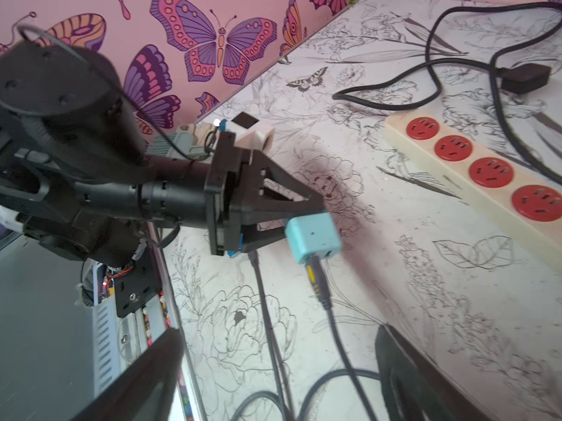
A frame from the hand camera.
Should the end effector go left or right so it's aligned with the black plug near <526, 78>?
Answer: Right
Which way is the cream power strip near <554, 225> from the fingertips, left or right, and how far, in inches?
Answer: 9.3in right
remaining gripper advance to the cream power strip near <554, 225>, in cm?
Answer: 11.5cm
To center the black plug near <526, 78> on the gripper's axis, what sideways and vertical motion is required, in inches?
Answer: 11.4in right; 3.5in up
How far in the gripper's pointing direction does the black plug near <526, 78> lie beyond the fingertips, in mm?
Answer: 250mm
